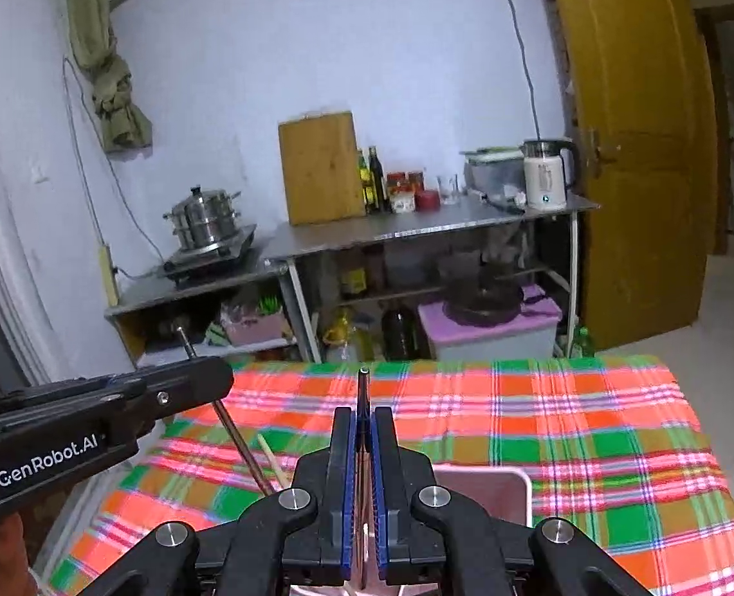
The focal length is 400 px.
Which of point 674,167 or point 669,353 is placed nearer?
point 674,167

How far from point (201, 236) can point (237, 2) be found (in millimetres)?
1055

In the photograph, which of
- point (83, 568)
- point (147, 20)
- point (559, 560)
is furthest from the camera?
point (147, 20)

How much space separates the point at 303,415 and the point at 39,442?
19.41 inches

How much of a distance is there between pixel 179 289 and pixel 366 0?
138.7 cm

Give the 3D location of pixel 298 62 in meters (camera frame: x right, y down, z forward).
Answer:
(-0.279, -0.987, 1.429)

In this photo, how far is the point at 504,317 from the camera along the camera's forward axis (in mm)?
1402

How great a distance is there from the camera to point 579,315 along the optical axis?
1.515 metres

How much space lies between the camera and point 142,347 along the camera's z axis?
1.433 m

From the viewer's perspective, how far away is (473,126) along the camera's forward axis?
5.069 ft

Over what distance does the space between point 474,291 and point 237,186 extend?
1.088 meters

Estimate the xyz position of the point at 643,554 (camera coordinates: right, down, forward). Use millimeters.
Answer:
(253, 225, 234)

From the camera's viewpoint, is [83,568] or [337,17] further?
[337,17]

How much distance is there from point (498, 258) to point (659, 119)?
986mm

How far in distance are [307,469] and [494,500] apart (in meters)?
0.206

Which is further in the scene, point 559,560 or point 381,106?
point 381,106

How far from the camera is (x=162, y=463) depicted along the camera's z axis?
463 mm

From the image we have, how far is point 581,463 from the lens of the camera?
1.152 feet

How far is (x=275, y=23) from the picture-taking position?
1.346 meters

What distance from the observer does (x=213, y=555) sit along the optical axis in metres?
0.060

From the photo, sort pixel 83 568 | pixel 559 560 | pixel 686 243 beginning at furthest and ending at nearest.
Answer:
1. pixel 686 243
2. pixel 83 568
3. pixel 559 560

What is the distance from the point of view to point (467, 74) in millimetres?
1455

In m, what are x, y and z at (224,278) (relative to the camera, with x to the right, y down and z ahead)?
(-0.475, -0.070, 1.269)
